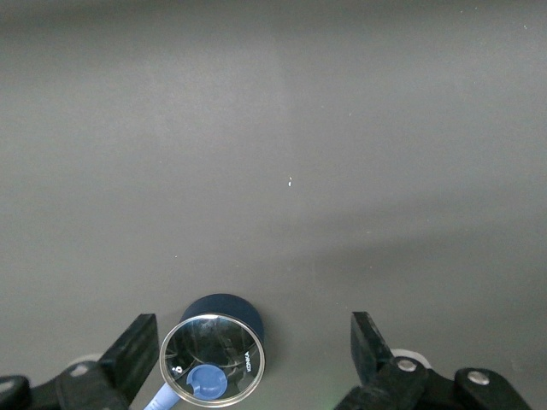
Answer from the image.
need distance pixel <473, 96> to the dark blue pot at <224, 306>
(A) 28 centimetres
(B) 54 centimetres
(C) 103 centimetres

B

Tell me if the dark blue pot at <224, 306> is nearer to the camera than 130 centimetres.
(A) No
(B) Yes

B

I want to know how far pixel <262, 286> is from pixel <249, 237>.
(A) 61 centimetres
(B) 10 centimetres
(C) 33 centimetres
(D) 18 centimetres

B

Tell me if pixel <162, 57> is nearer to the camera than 70 centimetres.
(A) No
(B) Yes

B

What distance separates pixel <261, 260> from the camera?
(A) 59 centimetres
(B) 90 centimetres
(C) 38 centimetres

A

how far is pixel <118, 152> from pixel <146, 325> in real life
(A) 104 centimetres
(B) 23 centimetres
(C) 222 centimetres
(D) 49 centimetres

D

